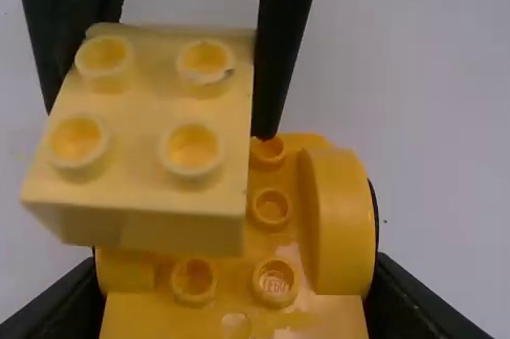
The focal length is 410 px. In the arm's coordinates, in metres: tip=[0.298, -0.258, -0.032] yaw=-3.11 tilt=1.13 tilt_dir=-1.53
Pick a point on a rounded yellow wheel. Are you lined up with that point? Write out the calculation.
Rounded yellow wheel: pixel (341, 223)
Spot straight below the gripper: (235, 279)
Error right in the image ≈ 0.021 m
Error up in the image ≈ 0.003 m
Image right, in the arm's axes = (cos(yaw), sin(yaw)) = (cos(-3.11), sin(-3.11)) = (-1.000, -0.032)
Image up, in the arm's axes = (-sin(yaw), cos(yaw)) = (0.032, -1.000)
Move = error right × image right + error up × image up = 0.021 × (-1.000, -0.032) + 0.003 × (0.032, -1.000) = (-0.021, -0.004) m
Target = tip + move = (0.298, -0.258) + (-0.021, -0.004) = (0.277, -0.262) m
Length of the move = √((-0.021)² + (-0.004)²) = 0.021 m
Lined up (within 0.02 m)? 0.021 ≥ 0.02, so no
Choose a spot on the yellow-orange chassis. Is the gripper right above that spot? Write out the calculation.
Yellow-orange chassis: pixel (235, 328)
Spot straight below the gripper: (235, 279)
Error right in the image ≈ 0.001 m
Error up in the image ≈ -0.014 m
Image right, in the arm's axes = (cos(yaw), sin(yaw)) = (cos(-3.11), sin(-3.11)) = (-1.000, -0.032)
Image up, in the arm's axes = (-sin(yaw), cos(yaw)) = (0.032, -1.000)
Move = error right × image right + error up × image up = 0.001 × (-1.000, -0.032) + (-0.014) × (0.032, -1.000) = (-0.001, 0.014) m
Target = tip + move = (0.298, -0.258) + (-0.001, 0.014) = (0.297, -0.244) m
Length of the move = √((-0.001)² + 0.014²) = 0.014 m
Lined up (within 0.02 m)? 0.014 < 0.02, so yes
